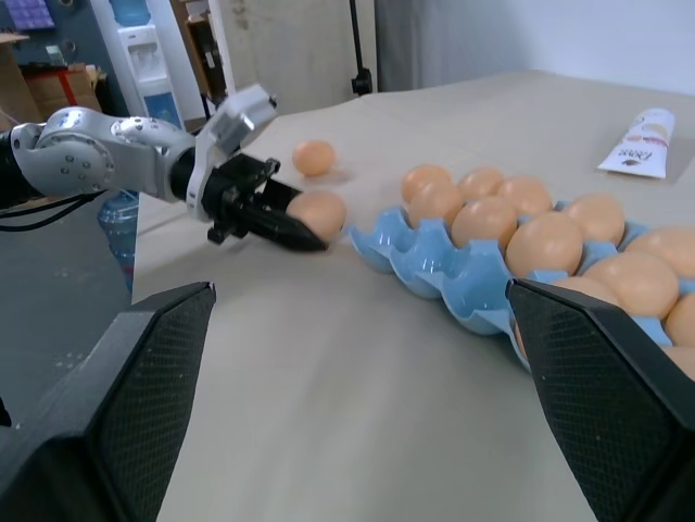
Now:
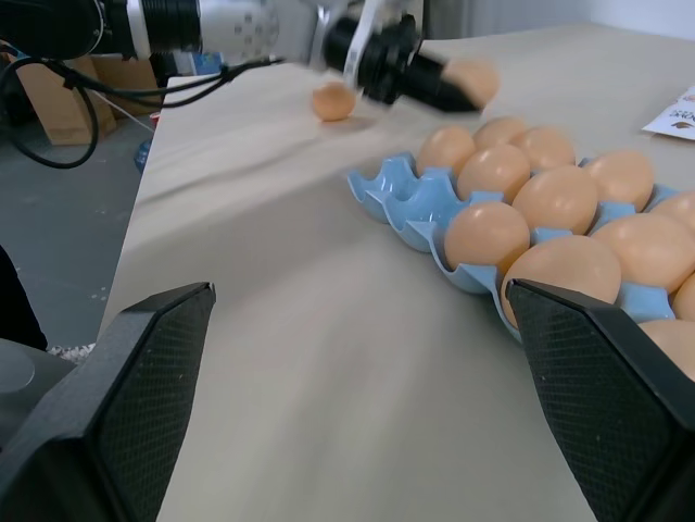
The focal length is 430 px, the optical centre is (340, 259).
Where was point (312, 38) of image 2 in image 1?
moved
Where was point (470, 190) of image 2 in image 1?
[468, 239]
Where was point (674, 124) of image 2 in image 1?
[624, 162]
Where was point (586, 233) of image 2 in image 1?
[577, 271]
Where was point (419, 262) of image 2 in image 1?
[428, 309]
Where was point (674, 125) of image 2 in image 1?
[624, 163]
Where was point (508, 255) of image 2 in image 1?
hidden
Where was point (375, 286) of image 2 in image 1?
[390, 336]
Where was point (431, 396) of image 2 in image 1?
[466, 438]
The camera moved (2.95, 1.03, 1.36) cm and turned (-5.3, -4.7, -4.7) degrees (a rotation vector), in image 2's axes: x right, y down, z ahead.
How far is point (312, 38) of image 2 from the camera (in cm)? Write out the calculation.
Match in image 1: it moved, so can't triangulate
Depth by eye: about 34.2 cm
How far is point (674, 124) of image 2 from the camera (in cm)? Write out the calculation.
Match in image 1: (624, 162)
Lens distortion: too large to triangulate
Depth by eye: about 38.5 cm
